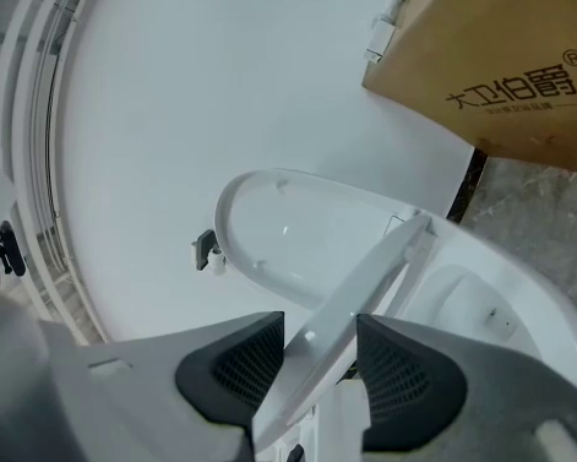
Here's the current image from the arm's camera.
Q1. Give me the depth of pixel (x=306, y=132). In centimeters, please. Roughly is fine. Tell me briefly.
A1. Approximately 62 centimetres.

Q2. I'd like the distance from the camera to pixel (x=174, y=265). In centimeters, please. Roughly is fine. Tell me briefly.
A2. 94 centimetres, roughly.

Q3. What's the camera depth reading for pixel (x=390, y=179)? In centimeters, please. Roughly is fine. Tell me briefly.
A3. Depth: 63 centimetres.

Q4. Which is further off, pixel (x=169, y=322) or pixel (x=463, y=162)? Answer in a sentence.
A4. That would be pixel (x=169, y=322).

